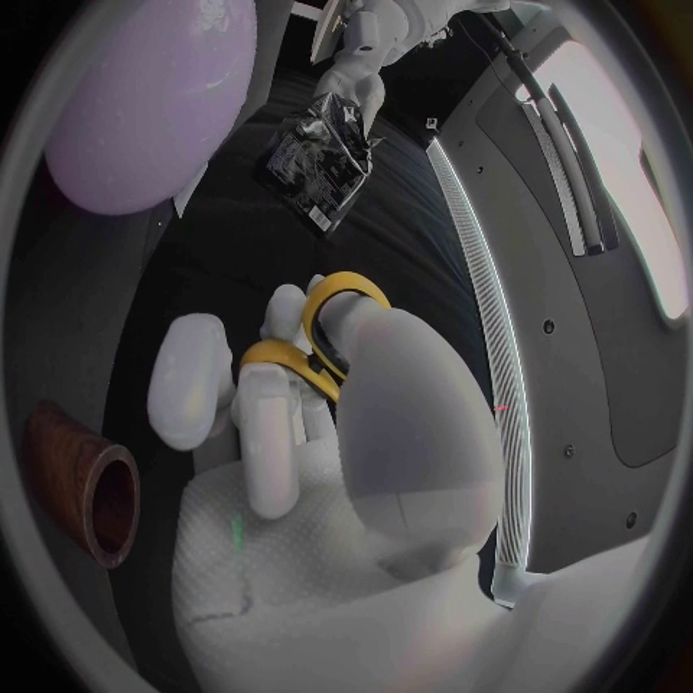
point 477,376 depth (from camera): 1062 millimetres
far object point 407,247 vs point 480,201: Point 480,201
nearer to lens (point 508,243 / point 169,316): Point 169,316
depth of point 182,290: 465 millimetres
